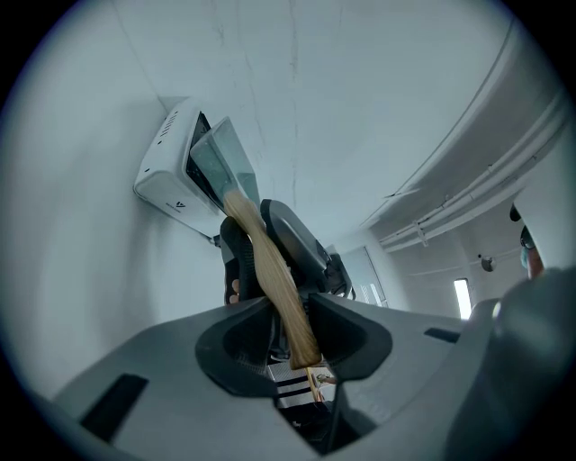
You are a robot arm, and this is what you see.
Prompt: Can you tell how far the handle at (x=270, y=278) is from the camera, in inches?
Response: 3.6 in.

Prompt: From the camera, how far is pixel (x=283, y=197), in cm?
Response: 69.5 cm.

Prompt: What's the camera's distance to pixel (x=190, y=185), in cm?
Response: 16.2 cm.

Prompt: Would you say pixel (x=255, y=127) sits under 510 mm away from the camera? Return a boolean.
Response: True

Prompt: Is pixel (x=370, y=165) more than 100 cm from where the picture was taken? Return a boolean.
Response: False

